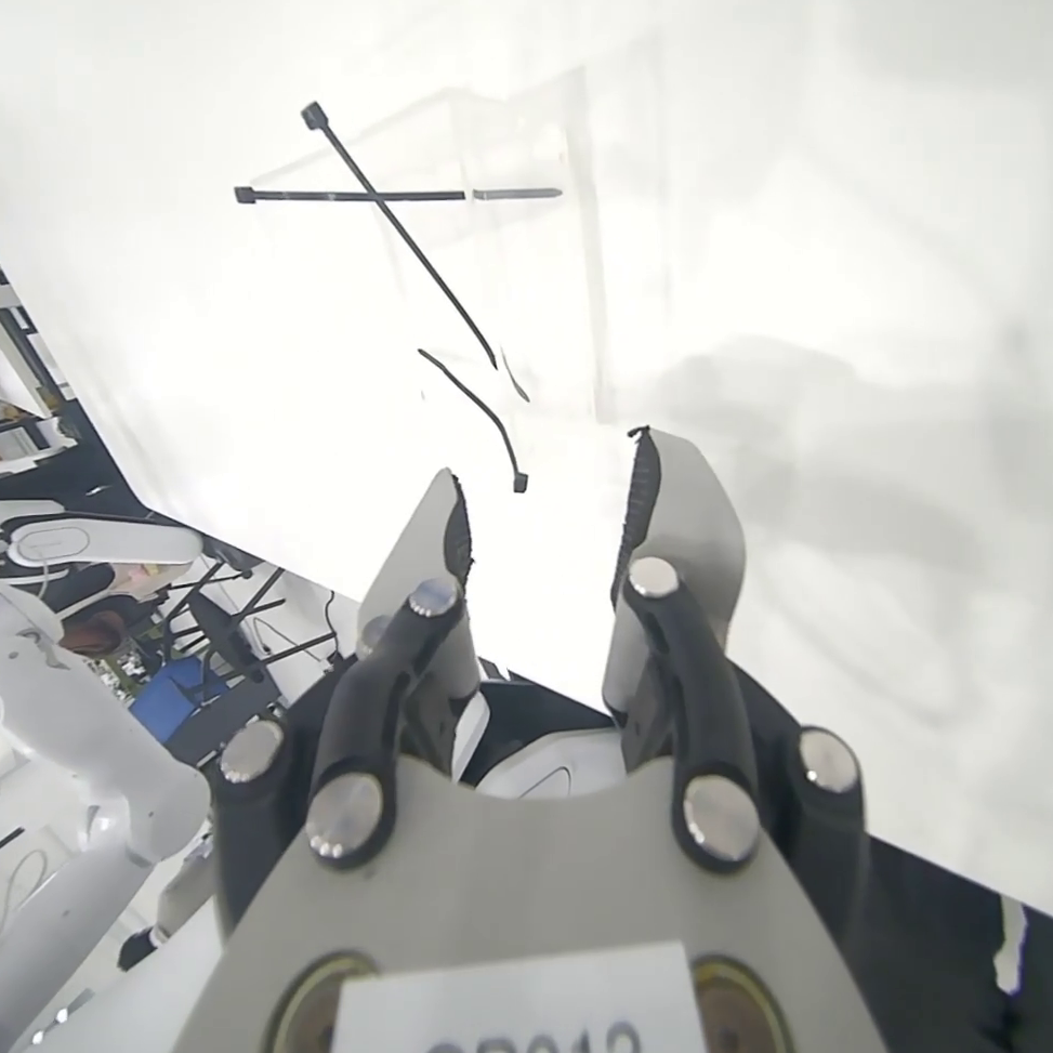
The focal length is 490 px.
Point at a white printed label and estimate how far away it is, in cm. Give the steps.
Pixel: (616, 1013)
Endpoints: (339, 1010), (696, 1010)
Span in the image = 696 - 339 = 357 px
Real span: about 3.3 cm
Depth = focal length * real span / span in the image = 490 * 3.3 / 357 = 4.5 cm
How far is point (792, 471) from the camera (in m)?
0.14
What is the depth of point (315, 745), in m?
0.07
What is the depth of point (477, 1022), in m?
0.04
